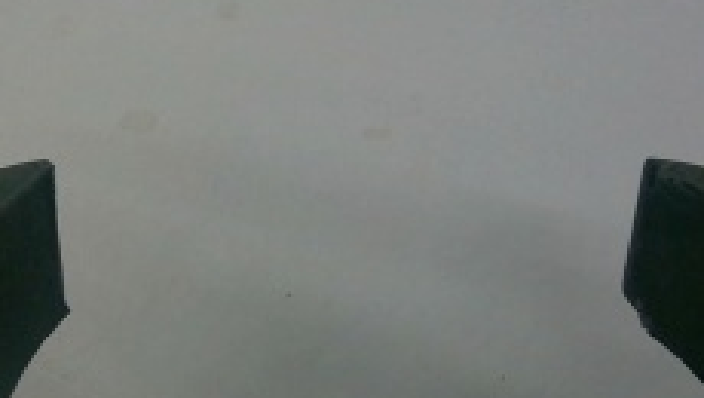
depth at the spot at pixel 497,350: 0.13 m
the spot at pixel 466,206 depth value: 0.15 m
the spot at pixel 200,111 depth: 0.16 m
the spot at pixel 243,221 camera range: 0.15 m
